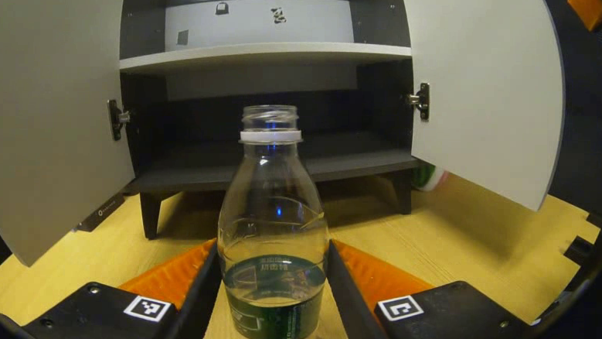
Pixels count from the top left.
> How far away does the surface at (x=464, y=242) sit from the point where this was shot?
0.343 metres
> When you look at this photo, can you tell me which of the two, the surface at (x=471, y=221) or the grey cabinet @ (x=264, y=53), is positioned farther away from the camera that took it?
the surface at (x=471, y=221)
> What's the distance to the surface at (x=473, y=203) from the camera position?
0.449 metres
